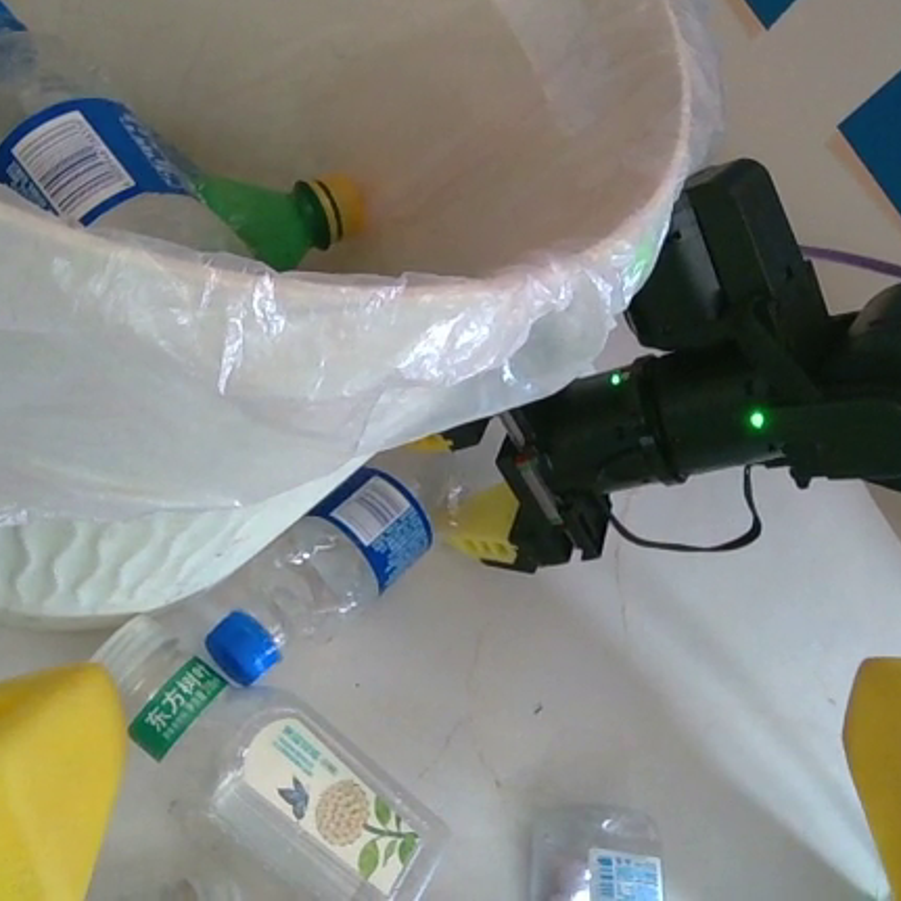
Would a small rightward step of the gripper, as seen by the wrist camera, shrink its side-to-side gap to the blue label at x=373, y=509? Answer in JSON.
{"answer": "no"}
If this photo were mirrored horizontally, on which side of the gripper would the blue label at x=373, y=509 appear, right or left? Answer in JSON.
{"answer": "right"}
